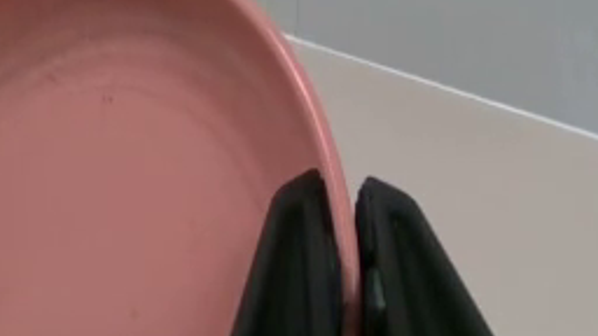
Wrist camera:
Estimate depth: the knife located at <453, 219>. The camera can't see the knife from here.
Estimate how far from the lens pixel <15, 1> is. around 16.7 centimeters
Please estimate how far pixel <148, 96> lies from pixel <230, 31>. around 2.7 centimeters
